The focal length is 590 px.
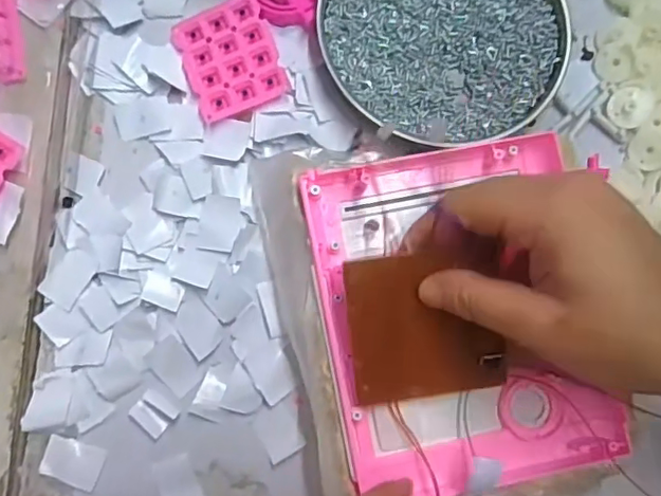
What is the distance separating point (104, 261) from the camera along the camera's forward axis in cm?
31.1

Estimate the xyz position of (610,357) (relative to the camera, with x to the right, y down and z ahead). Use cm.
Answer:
(10.1, 4.0, 21.3)

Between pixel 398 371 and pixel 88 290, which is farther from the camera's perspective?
pixel 88 290

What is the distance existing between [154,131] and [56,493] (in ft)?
0.639

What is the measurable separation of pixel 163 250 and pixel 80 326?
0.058 metres

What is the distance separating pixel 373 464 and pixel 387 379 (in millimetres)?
44

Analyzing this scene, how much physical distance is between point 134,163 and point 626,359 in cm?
25.7

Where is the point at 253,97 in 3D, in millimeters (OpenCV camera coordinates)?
(-42, -82, 324)

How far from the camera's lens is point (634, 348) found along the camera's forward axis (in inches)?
8.16

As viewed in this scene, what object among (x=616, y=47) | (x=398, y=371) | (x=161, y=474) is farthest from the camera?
(x=616, y=47)

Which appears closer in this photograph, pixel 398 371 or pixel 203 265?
pixel 398 371

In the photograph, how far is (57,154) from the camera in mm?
319

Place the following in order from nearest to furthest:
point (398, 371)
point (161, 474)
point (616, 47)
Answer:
point (398, 371), point (161, 474), point (616, 47)

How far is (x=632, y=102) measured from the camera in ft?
1.090

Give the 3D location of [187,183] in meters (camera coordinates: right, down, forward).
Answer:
(-0.076, -0.034, 0.316)

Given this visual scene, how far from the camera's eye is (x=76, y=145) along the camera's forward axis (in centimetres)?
32.5

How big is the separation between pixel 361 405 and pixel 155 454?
0.369 feet

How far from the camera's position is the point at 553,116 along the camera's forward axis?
0.342 metres

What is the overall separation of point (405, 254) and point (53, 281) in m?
0.186

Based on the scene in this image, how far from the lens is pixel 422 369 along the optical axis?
0.919 feet

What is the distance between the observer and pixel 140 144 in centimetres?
32.7

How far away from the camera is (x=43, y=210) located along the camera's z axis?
31.3 centimetres
